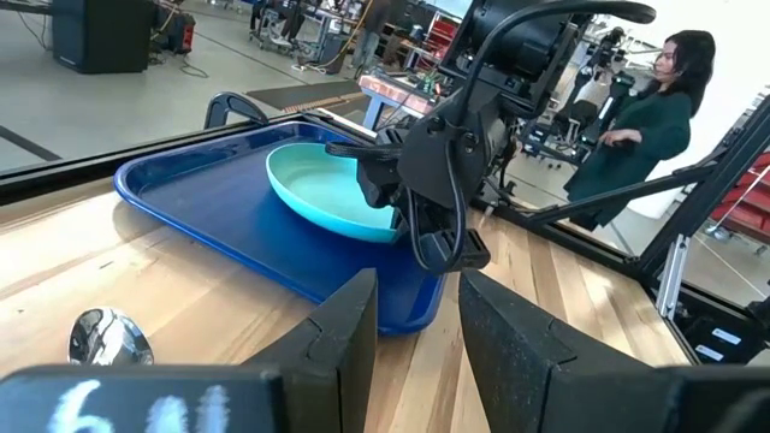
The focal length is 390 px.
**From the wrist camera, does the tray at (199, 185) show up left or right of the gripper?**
left

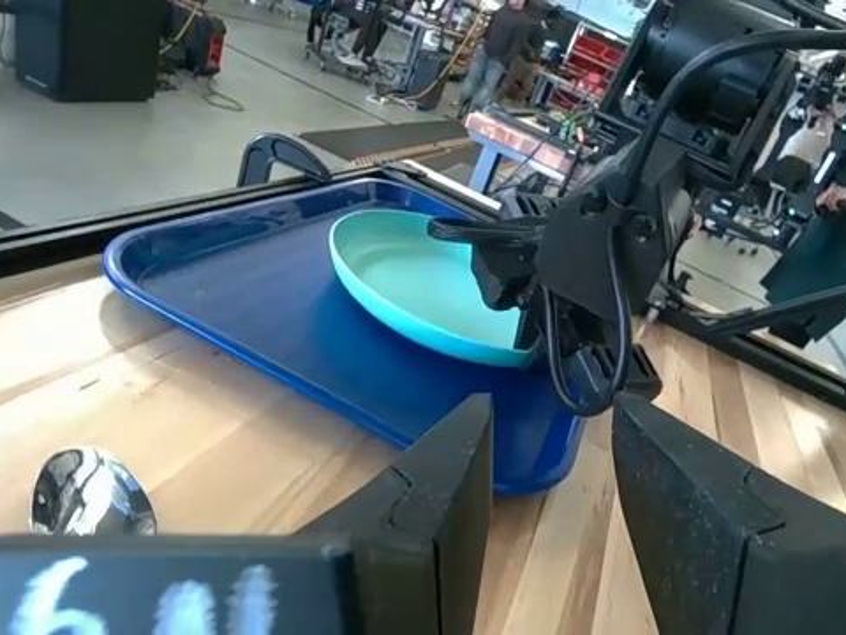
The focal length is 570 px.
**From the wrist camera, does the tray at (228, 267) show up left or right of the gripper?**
left

